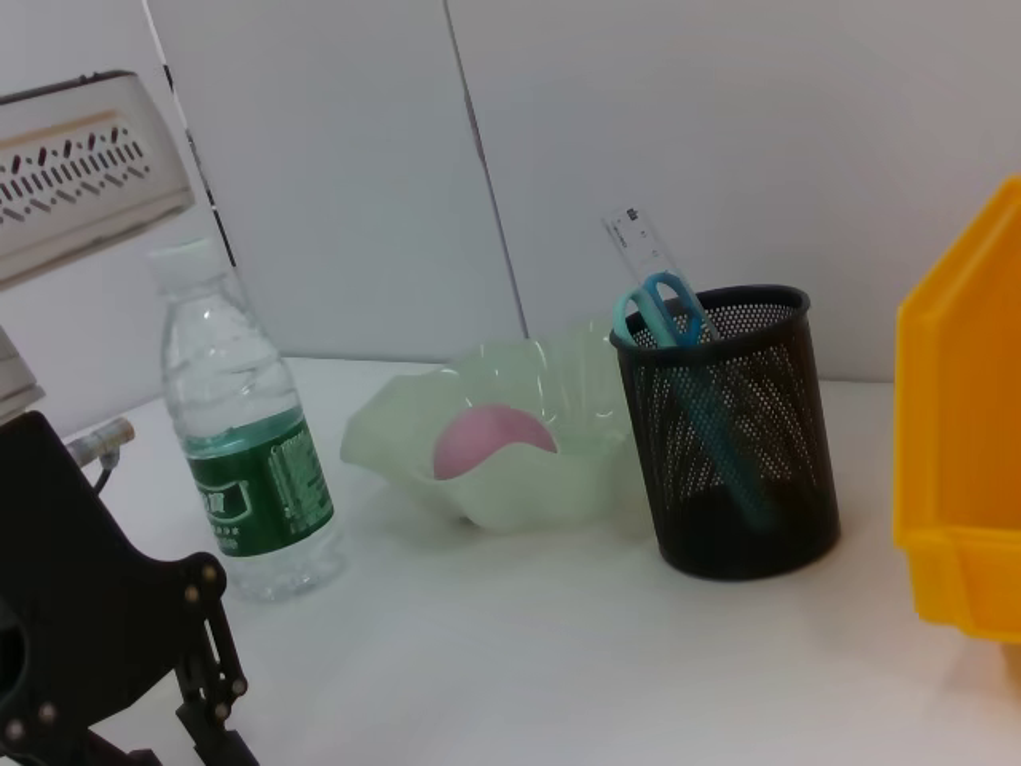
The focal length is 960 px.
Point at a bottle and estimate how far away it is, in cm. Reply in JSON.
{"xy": [228, 383], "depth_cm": 45.7}
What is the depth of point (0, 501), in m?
0.25
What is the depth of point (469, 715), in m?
0.36
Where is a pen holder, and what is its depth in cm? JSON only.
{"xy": [750, 382], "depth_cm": 37.9}
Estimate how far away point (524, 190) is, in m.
0.70
